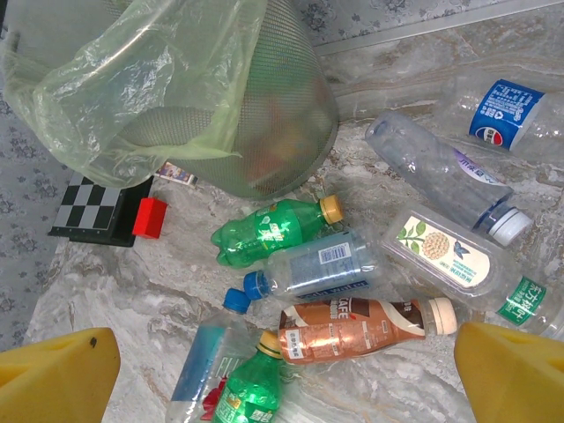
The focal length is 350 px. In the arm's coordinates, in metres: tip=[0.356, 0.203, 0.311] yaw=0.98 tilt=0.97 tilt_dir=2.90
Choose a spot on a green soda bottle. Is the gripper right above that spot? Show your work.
Green soda bottle: at (286, 224)
Going straight down, the gripper lands at: (424, 361)
Gap right in the image: about -0.112 m
Gap up in the image: about 0.143 m
Image right, in the arm's axes = (cos(yaw), sin(yaw)) = (cos(0.98), sin(0.98)) = (0.557, 0.830)
Image up, in the arm's axes = (-sin(yaw), cos(yaw)) = (-0.830, 0.557)
Move = gap right * image right + gap up * image up = -0.112 * (0.557, 0.830) + 0.143 * (-0.830, 0.557) = (-0.181, -0.013) m
Target = tip + move = (0.356, 0.203) + (-0.181, -0.013) = (0.175, 0.190) m
Distance to move = sqrt((-0.181)^2 + (-0.013)^2) = 0.181 m
Lined up (within 0.02 m)? 0.181 >= 0.02, so no
